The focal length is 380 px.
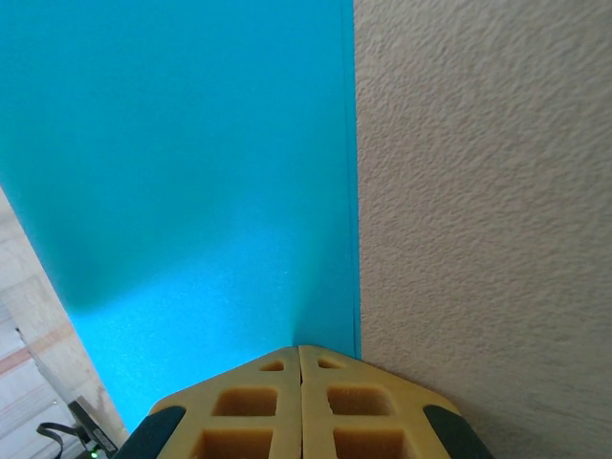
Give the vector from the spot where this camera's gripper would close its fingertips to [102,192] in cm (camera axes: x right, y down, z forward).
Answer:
(-5.5, -4.3, 0.7)

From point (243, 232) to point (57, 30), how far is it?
60 millimetres

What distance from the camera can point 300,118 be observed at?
0.061 m

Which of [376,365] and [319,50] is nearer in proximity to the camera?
[319,50]

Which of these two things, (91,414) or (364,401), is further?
(91,414)

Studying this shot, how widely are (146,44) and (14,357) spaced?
75.1 centimetres

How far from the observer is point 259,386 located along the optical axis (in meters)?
0.072

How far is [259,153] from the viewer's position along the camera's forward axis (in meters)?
0.069

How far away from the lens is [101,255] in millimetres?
112

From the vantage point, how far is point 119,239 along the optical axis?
10.7 cm

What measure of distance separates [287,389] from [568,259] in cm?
5.0

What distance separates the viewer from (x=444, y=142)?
0.161ft

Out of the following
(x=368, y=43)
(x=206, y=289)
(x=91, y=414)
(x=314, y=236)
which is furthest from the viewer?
(x=91, y=414)

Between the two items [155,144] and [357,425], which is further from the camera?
[155,144]

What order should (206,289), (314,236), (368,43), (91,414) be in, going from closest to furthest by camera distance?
(368,43) < (314,236) < (206,289) < (91,414)

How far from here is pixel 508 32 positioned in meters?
0.040

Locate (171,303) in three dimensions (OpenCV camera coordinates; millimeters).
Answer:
(-39, 23, 112)

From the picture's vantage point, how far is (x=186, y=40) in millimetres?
67

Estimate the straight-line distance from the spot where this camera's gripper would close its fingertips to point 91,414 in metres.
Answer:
0.469

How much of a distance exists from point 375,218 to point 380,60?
0.078ft

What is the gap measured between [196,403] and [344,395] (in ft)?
0.090

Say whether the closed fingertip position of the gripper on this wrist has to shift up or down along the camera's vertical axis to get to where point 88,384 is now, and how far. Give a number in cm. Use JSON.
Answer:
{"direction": "down", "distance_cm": 11.6}

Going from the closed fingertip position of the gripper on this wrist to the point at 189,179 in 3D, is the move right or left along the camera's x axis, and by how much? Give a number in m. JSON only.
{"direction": "left", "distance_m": 0.026}

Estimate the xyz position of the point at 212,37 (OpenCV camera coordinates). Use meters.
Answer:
(-0.015, -0.032, 0.063)

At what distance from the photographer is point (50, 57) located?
0.086 m

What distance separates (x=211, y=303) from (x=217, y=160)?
4.3 centimetres

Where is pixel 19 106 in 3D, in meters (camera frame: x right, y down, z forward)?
(-0.075, -0.032, 0.099)
